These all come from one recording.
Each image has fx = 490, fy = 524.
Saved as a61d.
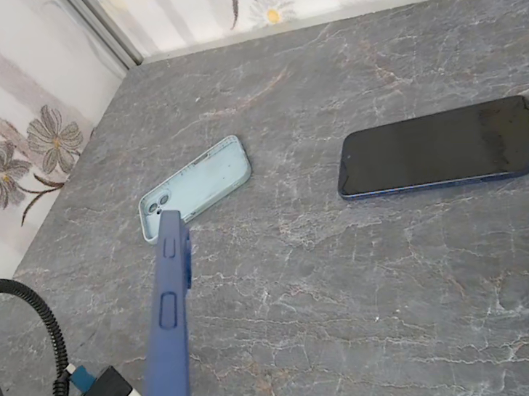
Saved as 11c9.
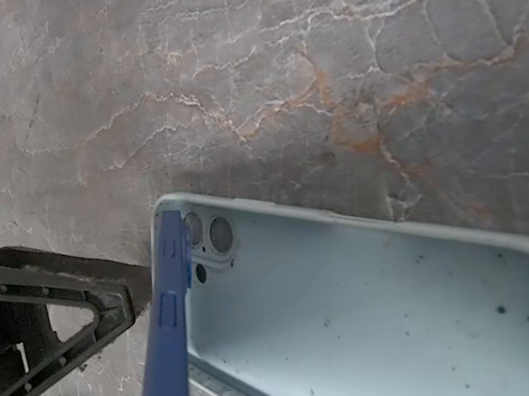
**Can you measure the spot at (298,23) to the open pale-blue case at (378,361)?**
0.104 metres

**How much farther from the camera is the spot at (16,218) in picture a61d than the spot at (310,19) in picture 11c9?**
0.592 metres

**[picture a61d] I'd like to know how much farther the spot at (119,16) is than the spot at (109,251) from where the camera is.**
0.225 metres

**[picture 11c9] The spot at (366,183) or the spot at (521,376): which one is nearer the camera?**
the spot at (521,376)

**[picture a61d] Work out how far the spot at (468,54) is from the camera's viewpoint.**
0.506 metres

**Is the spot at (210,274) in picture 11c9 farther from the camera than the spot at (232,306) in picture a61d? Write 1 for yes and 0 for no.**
0

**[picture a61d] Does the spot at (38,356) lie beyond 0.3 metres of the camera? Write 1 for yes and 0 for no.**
1

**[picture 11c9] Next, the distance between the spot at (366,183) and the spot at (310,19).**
0.053 metres

